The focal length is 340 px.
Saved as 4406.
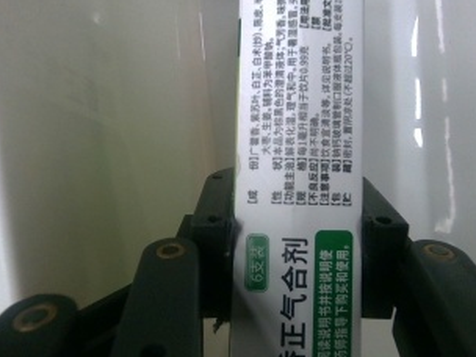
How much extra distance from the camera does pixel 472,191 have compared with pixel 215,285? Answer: Roughly 83 mm.
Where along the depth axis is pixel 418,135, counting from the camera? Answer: Roughly 167 mm.
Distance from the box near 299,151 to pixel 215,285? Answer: Roughly 38 mm.
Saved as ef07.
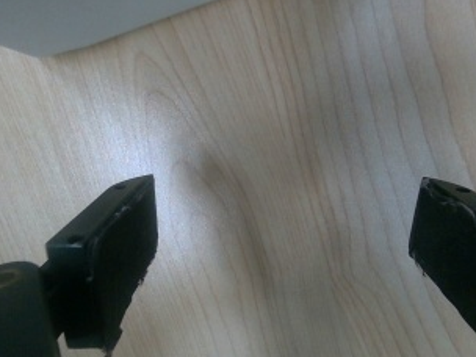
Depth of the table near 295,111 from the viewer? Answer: Roughly 138 mm.
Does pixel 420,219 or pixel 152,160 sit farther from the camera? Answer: Pixel 152,160.
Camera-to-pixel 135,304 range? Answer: Roughly 149 mm.
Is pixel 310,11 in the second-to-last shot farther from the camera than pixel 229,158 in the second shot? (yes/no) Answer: No.
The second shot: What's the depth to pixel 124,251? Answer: Roughly 79 mm.
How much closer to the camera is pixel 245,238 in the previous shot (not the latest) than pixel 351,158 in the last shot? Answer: 60 mm.
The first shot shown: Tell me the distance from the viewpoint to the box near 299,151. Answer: Roughly 81 mm.
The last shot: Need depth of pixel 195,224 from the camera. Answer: Roughly 144 mm.
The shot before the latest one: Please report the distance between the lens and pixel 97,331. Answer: Roughly 68 mm.
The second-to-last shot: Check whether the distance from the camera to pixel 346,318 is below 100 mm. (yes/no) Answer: Yes.
